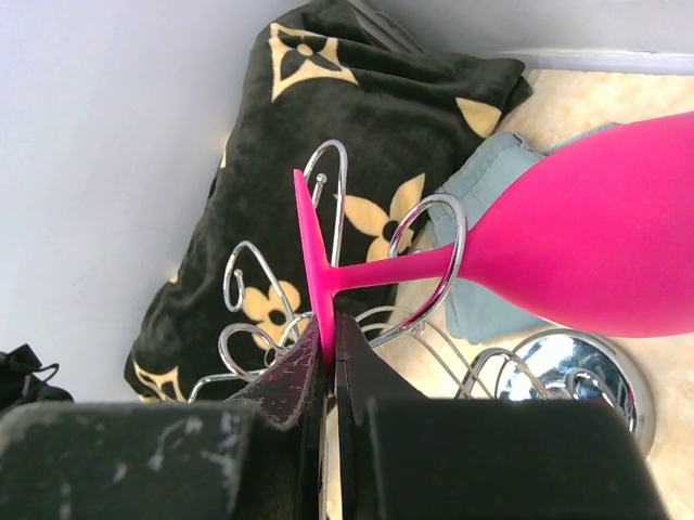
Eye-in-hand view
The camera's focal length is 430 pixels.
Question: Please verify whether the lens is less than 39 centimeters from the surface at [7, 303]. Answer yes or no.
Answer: no

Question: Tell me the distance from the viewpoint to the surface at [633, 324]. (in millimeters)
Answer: about 125 millimeters

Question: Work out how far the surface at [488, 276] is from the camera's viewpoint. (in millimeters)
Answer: about 136 millimeters

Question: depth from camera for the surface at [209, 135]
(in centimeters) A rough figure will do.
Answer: about 66 centimeters

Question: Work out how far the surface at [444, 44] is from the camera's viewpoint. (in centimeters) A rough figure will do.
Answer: about 68 centimeters

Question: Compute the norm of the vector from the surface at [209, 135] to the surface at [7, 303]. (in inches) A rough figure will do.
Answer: about 15 inches

